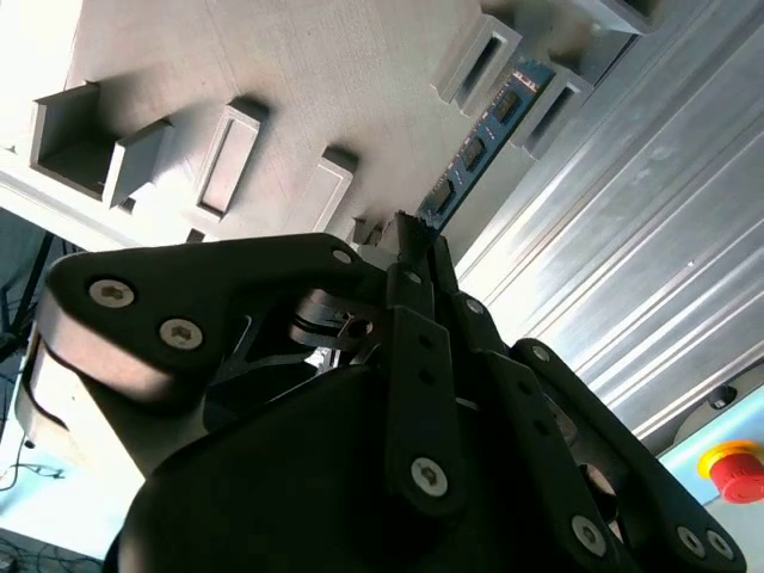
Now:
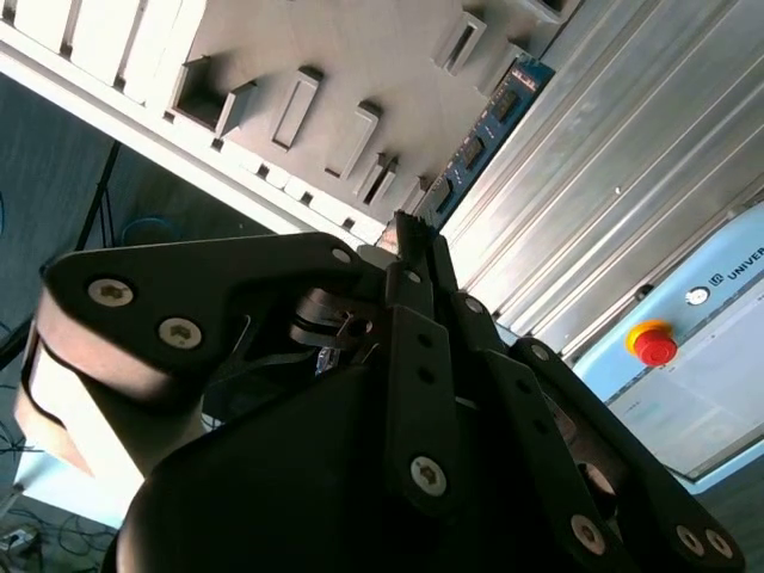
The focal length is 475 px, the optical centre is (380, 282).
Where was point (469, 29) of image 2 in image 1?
[494, 42]
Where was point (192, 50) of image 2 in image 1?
[71, 73]
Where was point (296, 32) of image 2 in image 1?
[224, 46]
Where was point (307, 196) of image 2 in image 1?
hidden
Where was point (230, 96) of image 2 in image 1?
[119, 148]
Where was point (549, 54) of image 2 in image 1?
[608, 77]
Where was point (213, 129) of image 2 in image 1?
[97, 196]
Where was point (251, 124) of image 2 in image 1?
[167, 180]
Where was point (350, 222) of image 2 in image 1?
hidden
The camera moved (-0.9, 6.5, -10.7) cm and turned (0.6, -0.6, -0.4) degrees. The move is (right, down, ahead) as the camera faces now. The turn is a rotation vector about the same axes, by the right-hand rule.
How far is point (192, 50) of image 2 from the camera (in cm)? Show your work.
Match in image 1: (71, 73)
Lens distortion: small
Corrected for the turn = (71, 73) rotated by (-0.6, 0.6, 0.4) degrees = (81, 78)
Parallax in x = 81 - 192 = -111 px
Pixels from centre = 81 - 380 = -299 px
Depth = (focal length × move right - pixels from centre × move ahead) / parallax = (475 × (-0.9) - (-299) × (-10.7)) / (-111) = (-427.5 - 3199.3) / (-111) = -3626.8 / (-111) = 32.7 cm
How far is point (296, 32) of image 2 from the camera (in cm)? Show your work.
Match in image 1: (224, 46)
Lens distortion: small
Corrected for the turn = (224, 46) rotated by (-0.6, 0.6, 0.4) degrees = (232, 52)
Parallax in x = 232 - 296 = -64 px
Pixels from centre = 232 - 380 = -148 px
Depth = (focal length × move right - pixels from centre × move ahead) / parallax = (475 × (-0.9) - (-148) × (-10.7)) / (-64) = (-427.5 - 1583.6) / (-64) = -2011.1 / (-64) = 31.4 cm
